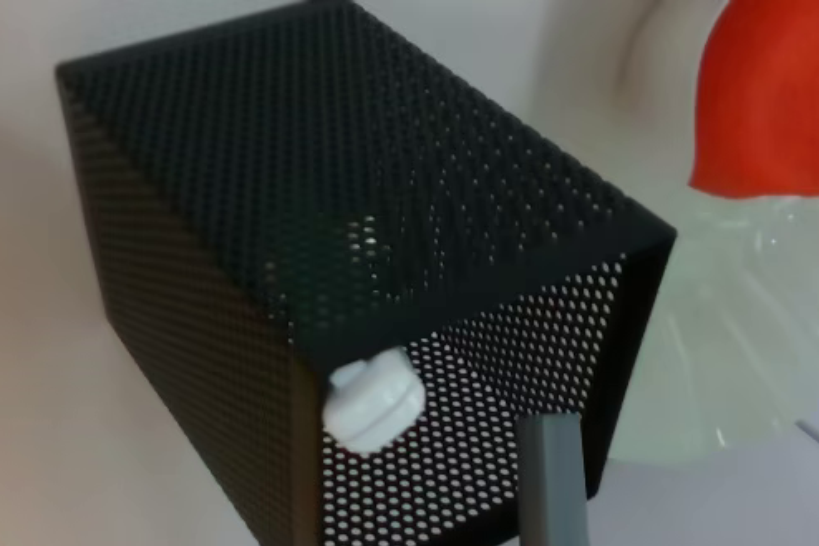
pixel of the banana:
Not in frame
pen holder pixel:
x=282, y=251
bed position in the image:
Bed not found
